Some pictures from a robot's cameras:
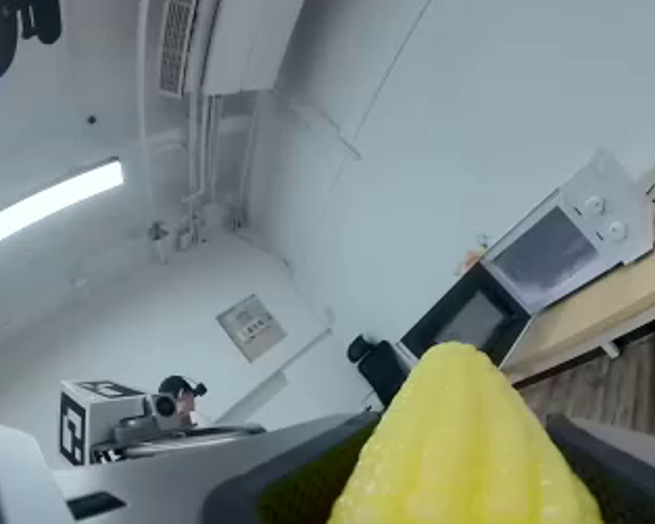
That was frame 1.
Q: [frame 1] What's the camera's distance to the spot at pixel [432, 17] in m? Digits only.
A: 1.35
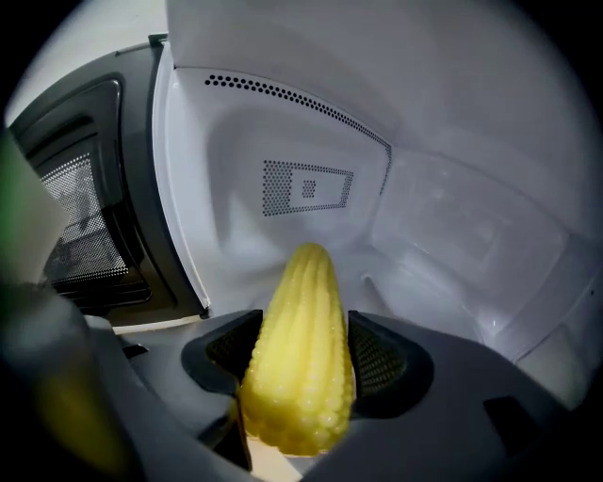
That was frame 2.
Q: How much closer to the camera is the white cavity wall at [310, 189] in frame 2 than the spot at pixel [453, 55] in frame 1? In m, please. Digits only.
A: 1.20
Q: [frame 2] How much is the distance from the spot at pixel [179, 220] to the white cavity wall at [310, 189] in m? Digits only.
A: 0.13
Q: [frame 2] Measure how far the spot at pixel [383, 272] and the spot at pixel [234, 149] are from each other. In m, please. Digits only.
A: 0.22
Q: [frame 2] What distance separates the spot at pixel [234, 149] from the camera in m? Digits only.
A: 0.08
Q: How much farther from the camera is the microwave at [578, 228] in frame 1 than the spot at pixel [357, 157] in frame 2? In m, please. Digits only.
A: 0.41
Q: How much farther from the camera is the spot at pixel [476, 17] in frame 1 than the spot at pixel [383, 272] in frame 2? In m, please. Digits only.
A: 0.99
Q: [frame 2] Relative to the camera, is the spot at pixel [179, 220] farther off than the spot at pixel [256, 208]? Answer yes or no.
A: No.
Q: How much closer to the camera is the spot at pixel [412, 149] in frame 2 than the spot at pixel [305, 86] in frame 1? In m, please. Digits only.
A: 2.11
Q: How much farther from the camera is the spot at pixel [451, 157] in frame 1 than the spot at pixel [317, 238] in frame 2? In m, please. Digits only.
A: 1.41
